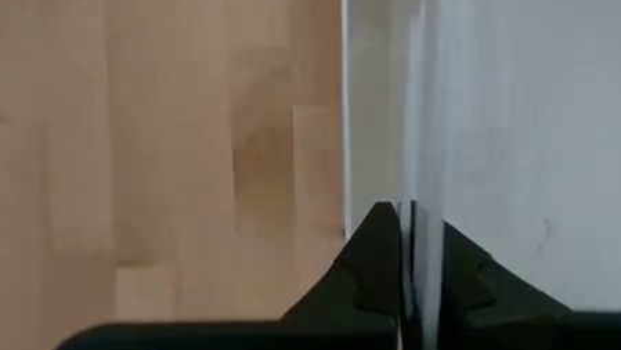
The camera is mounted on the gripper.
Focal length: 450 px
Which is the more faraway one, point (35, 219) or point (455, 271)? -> point (35, 219)
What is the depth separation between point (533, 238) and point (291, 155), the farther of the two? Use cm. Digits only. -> 20.6
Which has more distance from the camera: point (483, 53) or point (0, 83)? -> point (0, 83)
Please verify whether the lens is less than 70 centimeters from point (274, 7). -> Yes
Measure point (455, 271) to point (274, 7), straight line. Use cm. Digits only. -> 32.4
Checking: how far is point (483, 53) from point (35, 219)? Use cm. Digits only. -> 34.8
